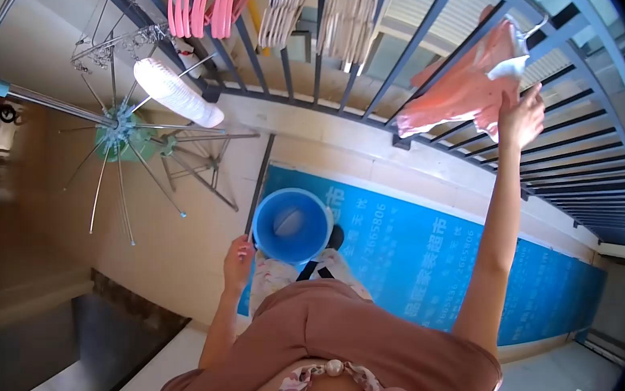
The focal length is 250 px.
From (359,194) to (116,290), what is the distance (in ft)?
5.691

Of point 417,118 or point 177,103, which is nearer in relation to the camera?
point 177,103

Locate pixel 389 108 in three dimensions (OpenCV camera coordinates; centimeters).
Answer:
(49.5, -55.0, 144.6)

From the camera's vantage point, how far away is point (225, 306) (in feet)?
1.474

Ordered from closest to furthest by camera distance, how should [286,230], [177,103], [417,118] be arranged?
[177,103] → [417,118] → [286,230]

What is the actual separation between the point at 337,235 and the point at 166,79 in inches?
43.38

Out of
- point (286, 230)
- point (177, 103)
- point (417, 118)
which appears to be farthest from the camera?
point (286, 230)

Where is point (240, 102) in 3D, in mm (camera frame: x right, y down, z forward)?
(-376, -500, 1212)

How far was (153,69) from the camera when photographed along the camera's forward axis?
1.461ft

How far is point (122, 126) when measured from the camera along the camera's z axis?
508 millimetres

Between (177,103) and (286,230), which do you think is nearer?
(177,103)

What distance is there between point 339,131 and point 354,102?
0.231m

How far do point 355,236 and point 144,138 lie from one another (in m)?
1.117

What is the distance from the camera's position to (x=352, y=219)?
1335 millimetres

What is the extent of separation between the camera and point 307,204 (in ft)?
4.284

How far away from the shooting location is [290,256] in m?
1.118

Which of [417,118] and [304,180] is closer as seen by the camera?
[417,118]

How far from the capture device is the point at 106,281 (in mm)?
1202

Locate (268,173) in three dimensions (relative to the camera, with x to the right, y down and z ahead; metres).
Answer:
(-0.241, -0.121, 1.326)

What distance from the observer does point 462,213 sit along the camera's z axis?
1353 mm

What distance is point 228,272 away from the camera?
491 mm

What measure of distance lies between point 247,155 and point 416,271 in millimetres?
1203

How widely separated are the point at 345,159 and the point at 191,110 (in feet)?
2.714
